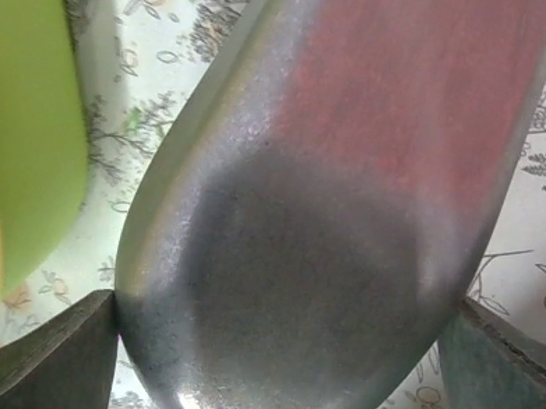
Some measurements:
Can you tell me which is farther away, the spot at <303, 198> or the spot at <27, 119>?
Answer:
The spot at <27, 119>
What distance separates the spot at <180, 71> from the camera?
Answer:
21.9 cm
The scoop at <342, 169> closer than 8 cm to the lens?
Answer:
Nope
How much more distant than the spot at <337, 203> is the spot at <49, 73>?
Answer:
9.1 cm
